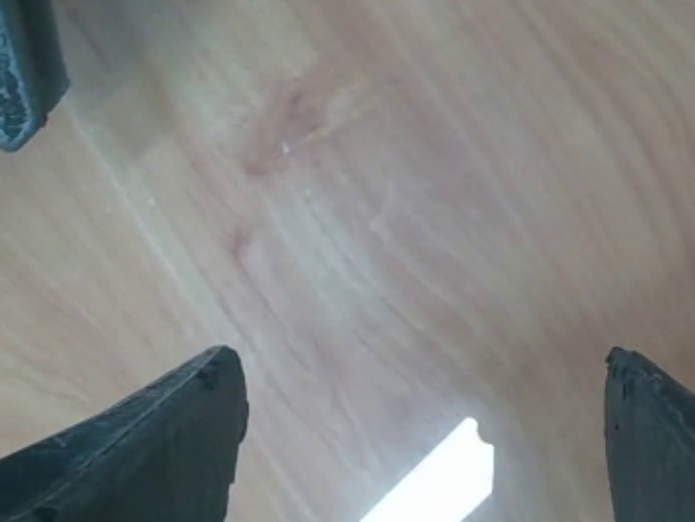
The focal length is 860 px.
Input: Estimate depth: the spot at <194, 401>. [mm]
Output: approx. 124 mm
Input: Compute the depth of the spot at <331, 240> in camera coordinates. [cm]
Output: approx. 21.5 cm
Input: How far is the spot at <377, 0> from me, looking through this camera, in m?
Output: approx. 0.210 m
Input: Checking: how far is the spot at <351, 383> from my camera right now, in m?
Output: approx. 0.215 m
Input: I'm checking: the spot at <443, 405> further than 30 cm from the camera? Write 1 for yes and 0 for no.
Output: 0
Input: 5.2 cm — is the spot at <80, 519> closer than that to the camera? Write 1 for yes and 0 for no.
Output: 0
